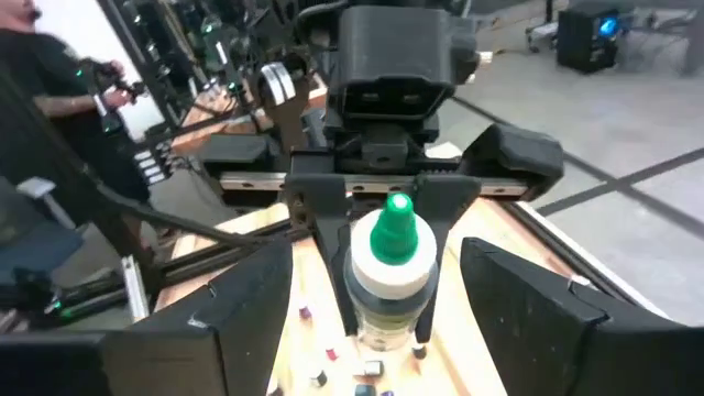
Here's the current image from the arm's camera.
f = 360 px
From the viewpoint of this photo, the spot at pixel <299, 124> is 21.3 inches away.
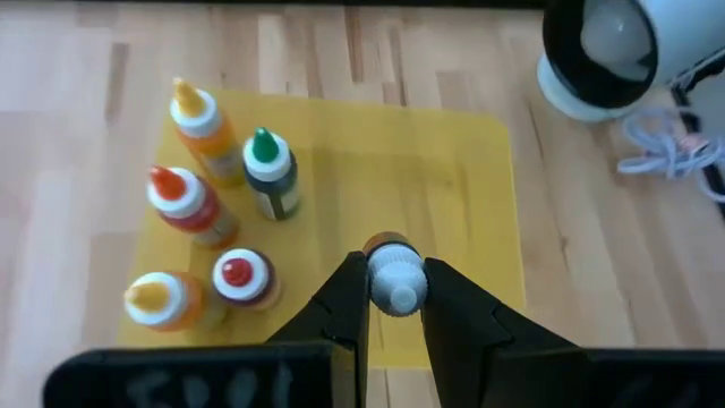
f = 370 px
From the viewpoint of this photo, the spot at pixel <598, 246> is 13.4 inches away.
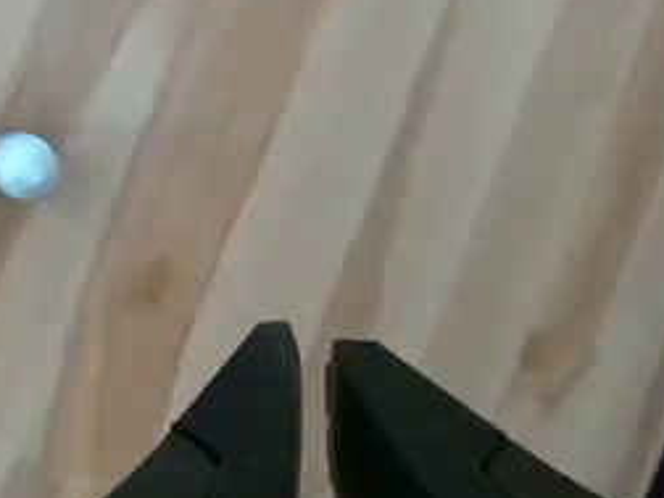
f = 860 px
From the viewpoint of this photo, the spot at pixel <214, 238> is 11.3 inches away.
